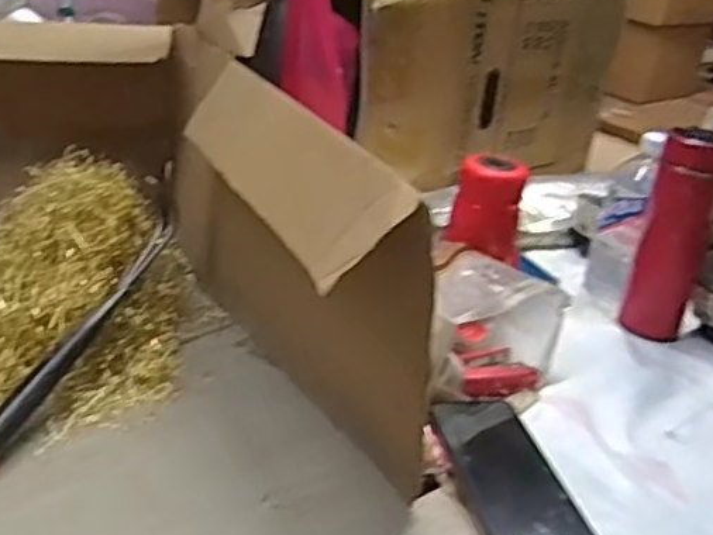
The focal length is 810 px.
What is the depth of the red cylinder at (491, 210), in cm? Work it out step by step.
Endpoints: (506, 158), (481, 253)
Actual span ≈ 10.0 cm
Span in the image = √((506 - 481)² + (253 - 158)²) = 98 px
Distance = focal length × actual span / span in the image = 810 × 10.0 / 98 = 82.7 cm
